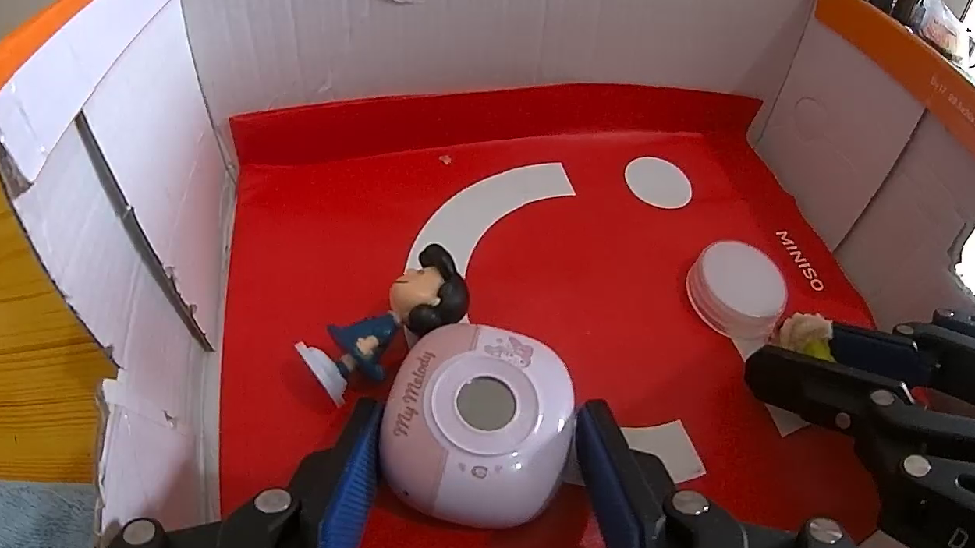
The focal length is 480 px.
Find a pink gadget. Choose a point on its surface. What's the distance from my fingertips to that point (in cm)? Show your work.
Where the fingertips would meet: at (480, 414), depth ≈ 13.1 cm
Pink gadget: at (477, 426), depth ≈ 10.3 cm
Ahead = object depth - fingertip depth = 10.3 - 13.1 = -2.8 cm
Right of the fingertips ≈ 0.0 cm
Down from the fingertips ≈ -0.5 cm
Total distance = √(ahead² + right² + down²) = √((-2.8)² + 0.0² + (-0.5)²) = 2.8 cm
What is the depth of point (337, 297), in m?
0.151
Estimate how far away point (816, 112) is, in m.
0.185
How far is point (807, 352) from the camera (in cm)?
12.5
